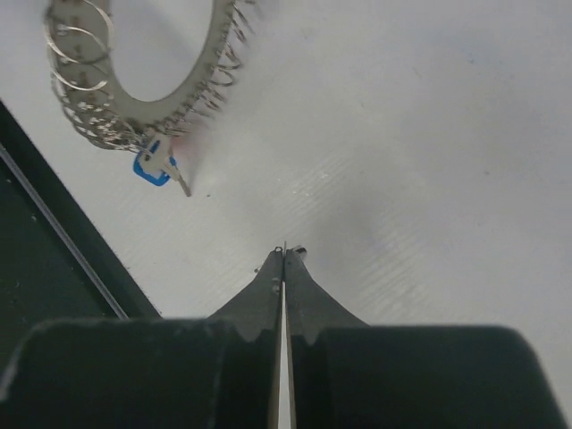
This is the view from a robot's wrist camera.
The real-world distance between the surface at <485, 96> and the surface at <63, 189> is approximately 33 centimeters.
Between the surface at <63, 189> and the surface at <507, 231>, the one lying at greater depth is the surface at <63, 189>.
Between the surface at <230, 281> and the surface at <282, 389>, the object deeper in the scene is the surface at <230, 281>.
